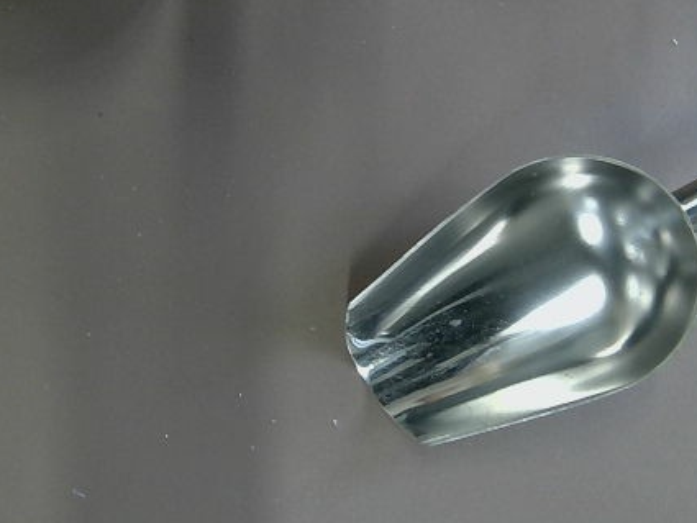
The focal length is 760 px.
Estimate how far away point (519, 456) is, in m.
0.336
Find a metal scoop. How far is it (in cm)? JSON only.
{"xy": [528, 299], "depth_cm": 30.9}
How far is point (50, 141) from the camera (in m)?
0.329
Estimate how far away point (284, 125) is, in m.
0.329
